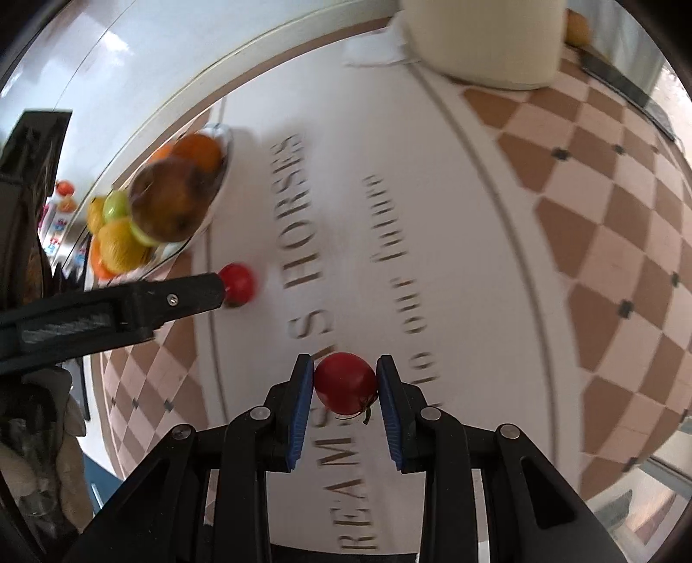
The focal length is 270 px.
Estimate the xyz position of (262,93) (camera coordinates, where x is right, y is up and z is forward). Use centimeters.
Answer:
(-9.6, 23.4, 23.7)

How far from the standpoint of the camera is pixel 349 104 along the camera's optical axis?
19.2 cm

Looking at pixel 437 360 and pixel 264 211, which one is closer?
pixel 437 360

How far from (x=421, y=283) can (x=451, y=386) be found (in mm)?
61

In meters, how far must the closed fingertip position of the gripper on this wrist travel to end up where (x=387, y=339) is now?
0.03

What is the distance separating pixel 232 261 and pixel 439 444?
190mm

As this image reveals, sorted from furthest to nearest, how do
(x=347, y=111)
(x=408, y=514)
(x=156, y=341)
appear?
1. (x=156, y=341)
2. (x=347, y=111)
3. (x=408, y=514)

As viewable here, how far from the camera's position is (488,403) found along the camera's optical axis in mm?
126

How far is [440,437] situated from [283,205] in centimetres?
18.1

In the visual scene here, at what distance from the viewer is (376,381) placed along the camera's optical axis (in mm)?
107

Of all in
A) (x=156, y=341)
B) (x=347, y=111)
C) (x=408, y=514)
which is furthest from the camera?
(x=156, y=341)

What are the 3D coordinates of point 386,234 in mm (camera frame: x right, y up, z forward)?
(26, 37, 162)

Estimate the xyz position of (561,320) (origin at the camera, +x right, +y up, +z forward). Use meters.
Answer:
(0.128, -0.016, 0.119)

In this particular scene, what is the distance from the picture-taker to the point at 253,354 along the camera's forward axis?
176 mm

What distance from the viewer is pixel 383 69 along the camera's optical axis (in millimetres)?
190

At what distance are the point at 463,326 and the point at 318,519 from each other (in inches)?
6.53

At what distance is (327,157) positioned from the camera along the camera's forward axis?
0.19 meters

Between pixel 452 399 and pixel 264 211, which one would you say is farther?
pixel 264 211

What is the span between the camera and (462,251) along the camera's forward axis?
0.477 ft

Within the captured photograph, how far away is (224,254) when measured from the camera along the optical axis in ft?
0.66

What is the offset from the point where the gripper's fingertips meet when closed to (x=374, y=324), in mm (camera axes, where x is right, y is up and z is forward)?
(17, 19, 25)

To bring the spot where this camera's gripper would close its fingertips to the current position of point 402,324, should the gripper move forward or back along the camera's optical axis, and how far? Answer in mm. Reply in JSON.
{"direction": "forward", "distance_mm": 20}

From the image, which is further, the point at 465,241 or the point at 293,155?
the point at 293,155

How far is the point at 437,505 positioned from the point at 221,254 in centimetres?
21.6

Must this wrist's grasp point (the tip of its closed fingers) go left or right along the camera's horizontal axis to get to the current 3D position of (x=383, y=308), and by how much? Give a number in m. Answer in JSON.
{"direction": "right", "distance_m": 0.022}

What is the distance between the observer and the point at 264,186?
7.89 inches

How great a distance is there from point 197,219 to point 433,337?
172 millimetres
